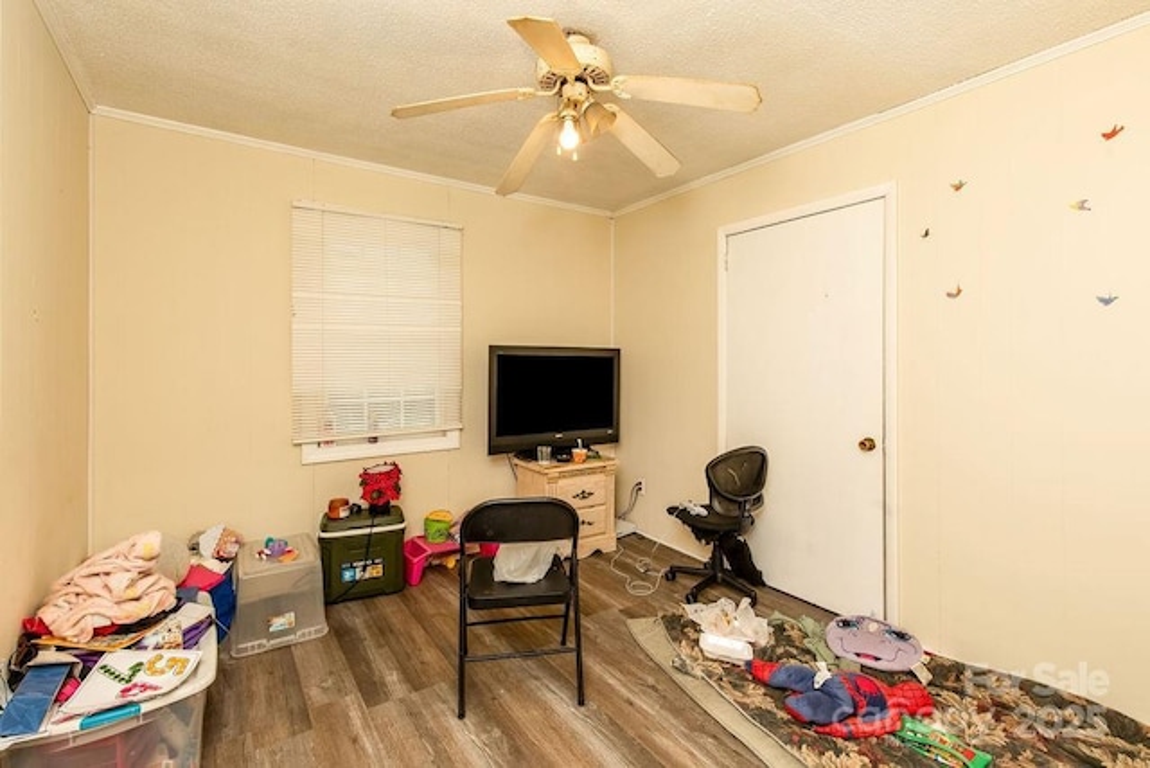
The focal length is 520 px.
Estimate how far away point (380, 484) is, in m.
3.139
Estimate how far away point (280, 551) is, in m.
2.754
